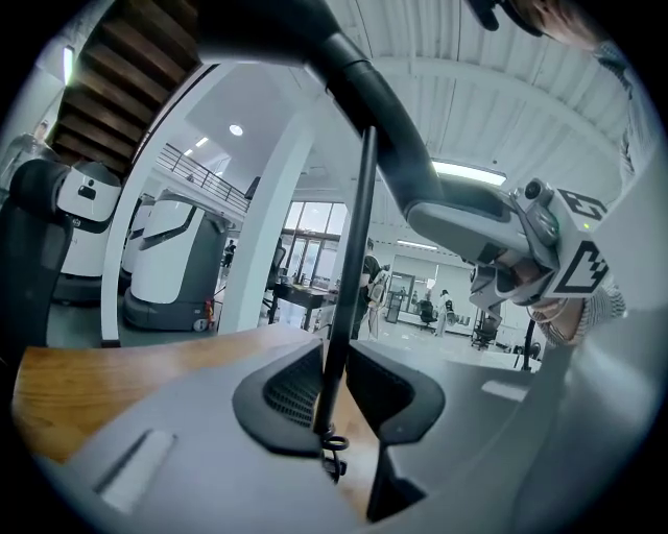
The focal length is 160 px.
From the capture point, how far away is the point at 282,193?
121.0 centimetres

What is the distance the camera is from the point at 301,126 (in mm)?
1220

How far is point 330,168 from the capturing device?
2.27 metres

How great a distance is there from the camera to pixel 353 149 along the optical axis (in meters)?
2.07

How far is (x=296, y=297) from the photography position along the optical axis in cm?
161.0

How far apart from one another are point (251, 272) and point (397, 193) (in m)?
1.19

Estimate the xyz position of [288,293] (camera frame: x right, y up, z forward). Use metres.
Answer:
(-0.498, -0.313, 1.651)

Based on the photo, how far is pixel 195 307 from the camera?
3.501 feet

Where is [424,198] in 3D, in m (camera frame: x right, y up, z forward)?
(0.072, 0.054, 0.112)

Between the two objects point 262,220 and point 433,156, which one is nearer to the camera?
point 262,220

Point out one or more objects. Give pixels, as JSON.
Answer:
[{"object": "rod", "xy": [353, 240]}]

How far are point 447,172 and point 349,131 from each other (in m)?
1.38

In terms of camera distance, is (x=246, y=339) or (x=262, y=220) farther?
(x=262, y=220)

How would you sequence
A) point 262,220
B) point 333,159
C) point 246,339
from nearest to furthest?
point 246,339 → point 262,220 → point 333,159

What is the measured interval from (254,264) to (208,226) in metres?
0.54

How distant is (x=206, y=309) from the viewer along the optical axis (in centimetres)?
116.2

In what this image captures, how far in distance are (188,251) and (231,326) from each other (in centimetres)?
68.2

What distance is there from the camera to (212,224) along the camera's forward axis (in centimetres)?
111.0
